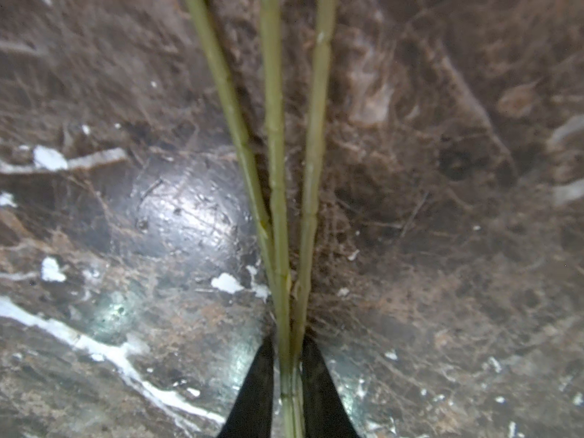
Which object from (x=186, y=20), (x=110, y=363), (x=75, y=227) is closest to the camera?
(x=186, y=20)

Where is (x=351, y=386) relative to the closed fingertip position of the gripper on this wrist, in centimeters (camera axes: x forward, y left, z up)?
(0.7, -2.6, -1.5)

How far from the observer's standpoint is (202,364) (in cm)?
10.1

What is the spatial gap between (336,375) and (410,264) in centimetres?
5.4

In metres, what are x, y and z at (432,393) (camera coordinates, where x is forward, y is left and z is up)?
(0.102, -0.058, -0.067)

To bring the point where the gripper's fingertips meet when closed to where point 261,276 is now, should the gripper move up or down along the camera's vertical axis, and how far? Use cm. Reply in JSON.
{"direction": "up", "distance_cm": 3.2}

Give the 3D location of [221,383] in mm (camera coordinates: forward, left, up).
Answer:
(105, 30, -66)

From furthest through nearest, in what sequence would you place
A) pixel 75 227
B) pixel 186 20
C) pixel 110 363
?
pixel 110 363
pixel 75 227
pixel 186 20

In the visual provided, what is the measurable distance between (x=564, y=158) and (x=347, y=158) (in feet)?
0.191

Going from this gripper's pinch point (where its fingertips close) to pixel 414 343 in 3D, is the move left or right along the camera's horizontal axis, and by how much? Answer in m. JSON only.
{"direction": "right", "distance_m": 0.047}

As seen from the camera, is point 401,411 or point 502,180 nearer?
point 502,180

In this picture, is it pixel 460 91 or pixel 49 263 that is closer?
pixel 460 91

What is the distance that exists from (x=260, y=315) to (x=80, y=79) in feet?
0.280

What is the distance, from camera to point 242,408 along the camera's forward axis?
0.212 feet

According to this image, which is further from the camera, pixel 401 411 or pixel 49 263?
pixel 401 411

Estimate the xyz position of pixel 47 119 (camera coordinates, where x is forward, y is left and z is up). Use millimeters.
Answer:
(68, 69, 26)

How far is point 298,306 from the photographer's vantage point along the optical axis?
88mm

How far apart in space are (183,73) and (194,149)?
0.018m

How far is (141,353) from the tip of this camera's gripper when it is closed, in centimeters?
6.1

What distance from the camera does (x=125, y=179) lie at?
73mm

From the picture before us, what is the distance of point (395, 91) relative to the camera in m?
0.063

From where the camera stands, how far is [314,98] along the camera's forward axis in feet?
0.209

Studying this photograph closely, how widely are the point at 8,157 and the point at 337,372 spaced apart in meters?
0.131

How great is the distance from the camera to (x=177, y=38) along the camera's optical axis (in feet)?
0.197

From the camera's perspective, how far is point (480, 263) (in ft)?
0.263

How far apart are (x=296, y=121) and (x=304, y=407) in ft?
0.270

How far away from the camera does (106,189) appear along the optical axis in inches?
2.94
